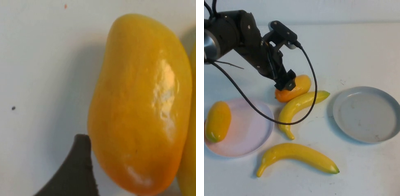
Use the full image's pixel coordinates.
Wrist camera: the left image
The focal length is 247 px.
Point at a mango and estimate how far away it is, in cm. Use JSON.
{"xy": [140, 106], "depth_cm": 14.1}
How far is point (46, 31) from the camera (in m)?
0.215
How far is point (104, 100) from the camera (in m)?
0.152
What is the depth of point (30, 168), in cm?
20.7
